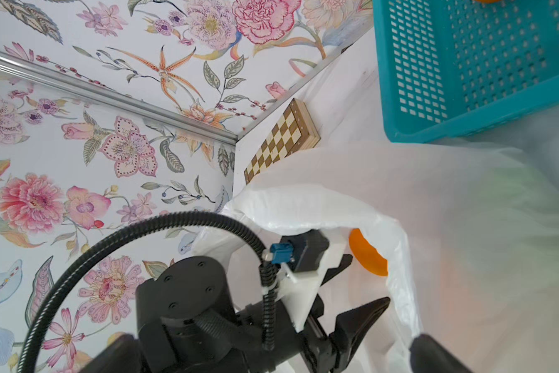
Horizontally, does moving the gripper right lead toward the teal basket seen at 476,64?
yes
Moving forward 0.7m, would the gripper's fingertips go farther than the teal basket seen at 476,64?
yes
